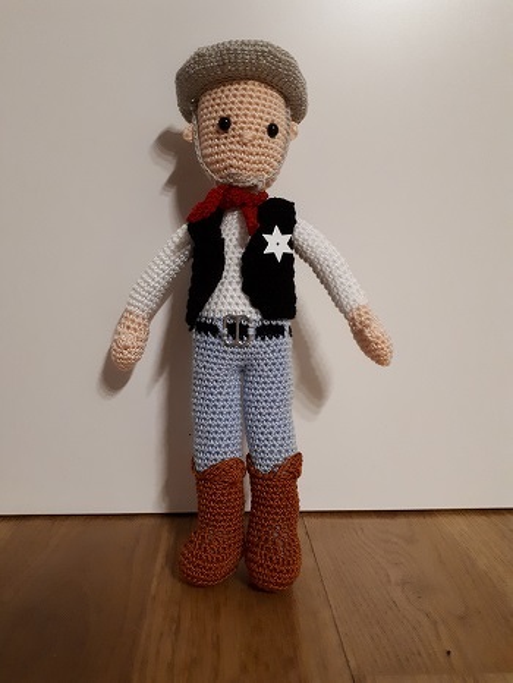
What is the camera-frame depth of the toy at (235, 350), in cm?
33.4
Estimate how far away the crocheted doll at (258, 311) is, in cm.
33.4
